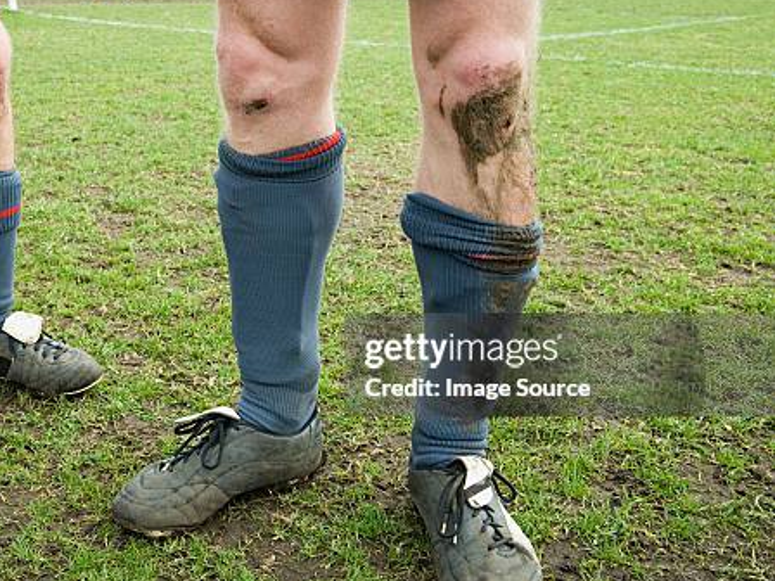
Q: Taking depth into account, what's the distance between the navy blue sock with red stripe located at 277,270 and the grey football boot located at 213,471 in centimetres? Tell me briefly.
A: 26cm
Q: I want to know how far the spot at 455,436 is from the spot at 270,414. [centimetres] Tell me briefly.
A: About 24cm apart.
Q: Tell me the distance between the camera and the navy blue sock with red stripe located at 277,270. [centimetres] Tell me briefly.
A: Around 172cm.
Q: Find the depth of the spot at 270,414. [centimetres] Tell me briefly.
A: 178cm.
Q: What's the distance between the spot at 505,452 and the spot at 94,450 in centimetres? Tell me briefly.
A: Estimated: 55cm.
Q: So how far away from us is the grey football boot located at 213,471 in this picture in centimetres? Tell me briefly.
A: I'd estimate 175cm.
